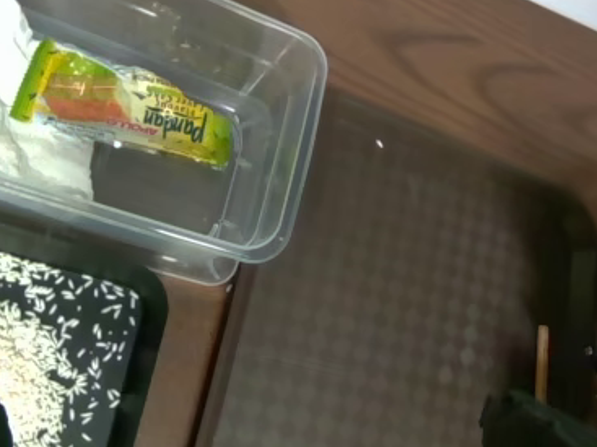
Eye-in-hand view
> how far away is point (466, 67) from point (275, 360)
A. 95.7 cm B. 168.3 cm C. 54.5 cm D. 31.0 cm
D
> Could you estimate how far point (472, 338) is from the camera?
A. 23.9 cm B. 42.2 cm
B
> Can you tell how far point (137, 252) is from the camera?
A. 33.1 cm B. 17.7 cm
A
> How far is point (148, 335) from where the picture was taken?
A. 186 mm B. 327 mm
B
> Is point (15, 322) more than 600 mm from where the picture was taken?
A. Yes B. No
B
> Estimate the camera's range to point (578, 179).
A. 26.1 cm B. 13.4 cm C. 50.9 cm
C
